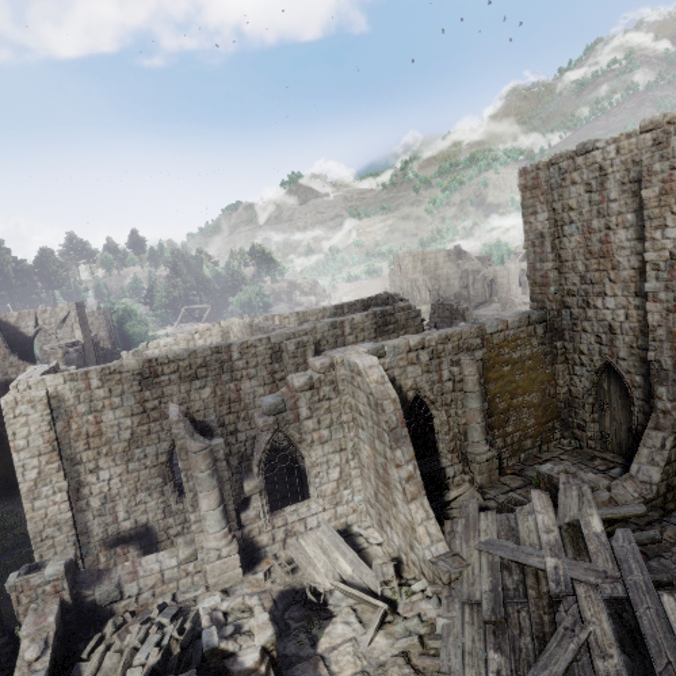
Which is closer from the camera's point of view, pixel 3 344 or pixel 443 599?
pixel 443 599

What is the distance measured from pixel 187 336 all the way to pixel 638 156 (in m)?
22.7

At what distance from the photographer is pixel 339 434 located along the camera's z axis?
1494 centimetres

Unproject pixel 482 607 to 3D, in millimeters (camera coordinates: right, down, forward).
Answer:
(3300, 6162, 9993)

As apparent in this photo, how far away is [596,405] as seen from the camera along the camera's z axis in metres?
17.8

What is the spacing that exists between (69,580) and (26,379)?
22.3 feet

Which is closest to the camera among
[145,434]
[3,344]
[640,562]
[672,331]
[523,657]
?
[523,657]

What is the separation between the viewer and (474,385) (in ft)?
53.6

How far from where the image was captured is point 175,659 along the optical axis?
10404 millimetres

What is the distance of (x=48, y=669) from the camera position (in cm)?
1009

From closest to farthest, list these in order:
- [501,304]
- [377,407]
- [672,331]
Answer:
[377,407] < [672,331] < [501,304]

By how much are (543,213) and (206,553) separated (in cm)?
1733

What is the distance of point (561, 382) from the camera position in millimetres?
18517

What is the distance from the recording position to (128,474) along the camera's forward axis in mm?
15806

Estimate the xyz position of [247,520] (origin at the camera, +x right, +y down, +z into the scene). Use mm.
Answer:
(-2909, 5847, 13836)

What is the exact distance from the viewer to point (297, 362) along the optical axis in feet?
58.8

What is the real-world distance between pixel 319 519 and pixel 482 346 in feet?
29.2

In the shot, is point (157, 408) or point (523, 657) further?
point (157, 408)

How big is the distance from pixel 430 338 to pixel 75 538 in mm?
14353

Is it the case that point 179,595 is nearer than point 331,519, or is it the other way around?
point 179,595

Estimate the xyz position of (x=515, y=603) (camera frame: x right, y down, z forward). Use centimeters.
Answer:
(401, 603, 993)

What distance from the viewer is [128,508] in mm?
15869

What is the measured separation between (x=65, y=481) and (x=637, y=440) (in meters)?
20.4
